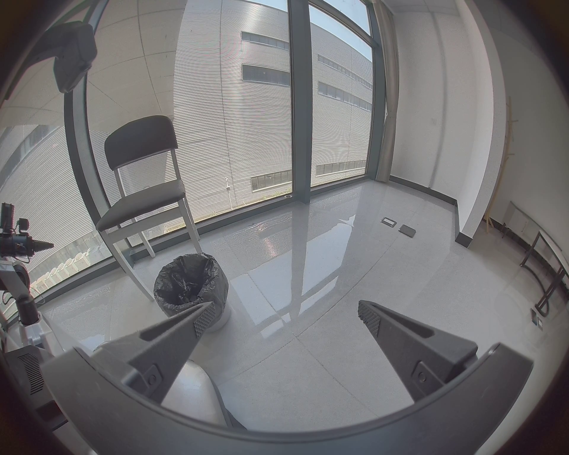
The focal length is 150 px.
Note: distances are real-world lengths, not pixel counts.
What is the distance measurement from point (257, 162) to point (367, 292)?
1.139 meters

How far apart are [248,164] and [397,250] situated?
1214 mm

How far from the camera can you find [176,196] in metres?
0.483

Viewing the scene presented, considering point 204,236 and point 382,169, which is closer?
point 204,236

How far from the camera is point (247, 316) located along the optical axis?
55.9 centimetres

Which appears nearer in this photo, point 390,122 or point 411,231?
point 411,231

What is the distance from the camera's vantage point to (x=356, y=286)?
0.655m

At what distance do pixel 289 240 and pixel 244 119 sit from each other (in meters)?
0.910

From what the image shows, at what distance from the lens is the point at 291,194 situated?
4.718 feet

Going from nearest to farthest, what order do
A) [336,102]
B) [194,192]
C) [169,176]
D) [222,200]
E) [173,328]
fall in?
[173,328], [169,176], [194,192], [222,200], [336,102]

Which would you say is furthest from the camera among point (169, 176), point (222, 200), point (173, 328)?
point (222, 200)

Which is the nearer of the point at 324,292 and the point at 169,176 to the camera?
the point at 324,292

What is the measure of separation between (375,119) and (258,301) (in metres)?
2.657

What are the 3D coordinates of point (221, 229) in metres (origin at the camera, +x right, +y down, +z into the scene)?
(-0.454, 0.016, 1.085)

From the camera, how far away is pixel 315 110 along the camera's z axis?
1.223 metres

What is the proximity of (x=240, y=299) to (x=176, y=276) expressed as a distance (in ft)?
0.946

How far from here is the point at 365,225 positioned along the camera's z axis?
1089 mm

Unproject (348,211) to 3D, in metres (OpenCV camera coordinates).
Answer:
(0.574, -0.136, 1.277)

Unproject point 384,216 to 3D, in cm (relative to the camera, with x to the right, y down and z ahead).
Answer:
(89.7, -10.1, 120.4)

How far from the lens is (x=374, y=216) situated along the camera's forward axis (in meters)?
1.201

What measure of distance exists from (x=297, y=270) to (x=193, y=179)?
88.6 cm

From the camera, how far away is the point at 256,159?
1.135 metres

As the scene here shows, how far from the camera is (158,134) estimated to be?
0.574 m
